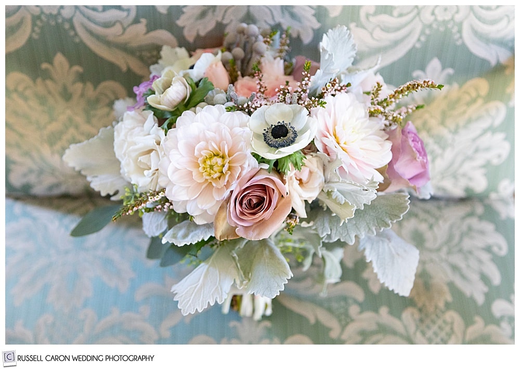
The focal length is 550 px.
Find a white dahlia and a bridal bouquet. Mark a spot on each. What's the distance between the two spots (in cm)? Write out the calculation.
White dahlia: at (205, 160), depth ≈ 47.1 cm
Bridal bouquet: at (260, 167), depth ≈ 46.6 cm
Difference across the image ≈ 4.8 cm
Depth difference = 47.1 - 46.6 = 0.5 cm
Total distance = sqrt(difference across the image^2 + depth difference^2) = sqrt(4.8^2 + 0.5^2) = 4.8 cm
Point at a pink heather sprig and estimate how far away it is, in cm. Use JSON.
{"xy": [394, 99], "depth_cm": 51.0}
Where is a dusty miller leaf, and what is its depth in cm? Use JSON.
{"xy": [362, 218], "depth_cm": 50.9}
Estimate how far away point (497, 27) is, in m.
0.629
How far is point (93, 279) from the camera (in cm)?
68.0
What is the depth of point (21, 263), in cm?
69.1
